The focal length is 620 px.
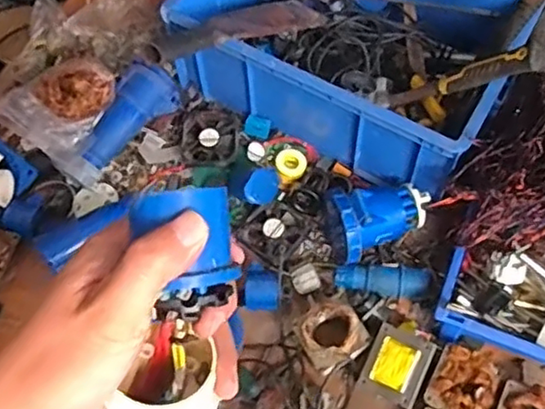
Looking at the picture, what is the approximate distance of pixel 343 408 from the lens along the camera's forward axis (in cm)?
81.1

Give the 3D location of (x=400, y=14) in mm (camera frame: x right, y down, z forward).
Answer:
(229, -340, 1082)

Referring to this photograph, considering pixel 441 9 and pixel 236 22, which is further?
pixel 441 9

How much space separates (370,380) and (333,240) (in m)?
0.216

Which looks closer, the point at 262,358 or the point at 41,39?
the point at 262,358

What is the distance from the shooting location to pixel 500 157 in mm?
761

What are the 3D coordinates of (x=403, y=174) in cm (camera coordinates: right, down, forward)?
(19.4, -4.4, 90.0)

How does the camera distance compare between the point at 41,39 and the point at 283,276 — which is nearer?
the point at 283,276

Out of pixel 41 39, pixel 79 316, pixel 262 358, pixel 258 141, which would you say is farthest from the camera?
pixel 41 39

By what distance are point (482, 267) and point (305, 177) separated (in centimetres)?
30.1

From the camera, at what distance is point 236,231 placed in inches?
35.99

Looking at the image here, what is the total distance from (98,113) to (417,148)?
46.6 cm

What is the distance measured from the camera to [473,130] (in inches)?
30.49

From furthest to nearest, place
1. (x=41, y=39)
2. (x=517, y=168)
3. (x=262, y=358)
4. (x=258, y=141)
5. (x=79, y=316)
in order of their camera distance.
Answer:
(x=41, y=39)
(x=258, y=141)
(x=262, y=358)
(x=517, y=168)
(x=79, y=316)

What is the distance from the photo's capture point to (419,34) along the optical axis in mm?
1016

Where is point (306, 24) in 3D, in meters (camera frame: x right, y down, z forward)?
(0.056, -0.292, 1.001)

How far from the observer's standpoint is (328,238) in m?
0.921

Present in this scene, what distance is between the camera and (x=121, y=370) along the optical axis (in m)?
0.259

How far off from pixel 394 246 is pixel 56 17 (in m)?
0.710

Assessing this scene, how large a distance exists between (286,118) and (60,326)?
755mm

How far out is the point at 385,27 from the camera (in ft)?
3.356

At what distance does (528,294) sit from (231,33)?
0.539 m

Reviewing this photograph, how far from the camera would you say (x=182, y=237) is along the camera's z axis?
255mm
